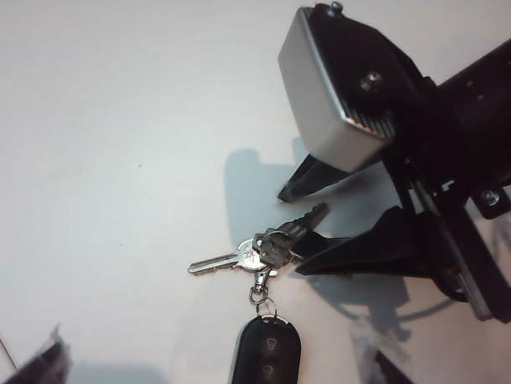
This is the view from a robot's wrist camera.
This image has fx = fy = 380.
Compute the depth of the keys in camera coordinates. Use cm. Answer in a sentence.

In this image, the depth of the keys is roughly 24.3 cm.

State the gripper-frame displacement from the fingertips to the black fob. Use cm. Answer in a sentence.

In the end effector's own frame, reaching the black fob takes a move of 1.6 cm to the right, 9.6 cm down and 7.2 cm forward.

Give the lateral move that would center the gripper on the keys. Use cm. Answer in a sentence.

The lateral move that lines the hand up with the keys is 1.7 cm to the right.

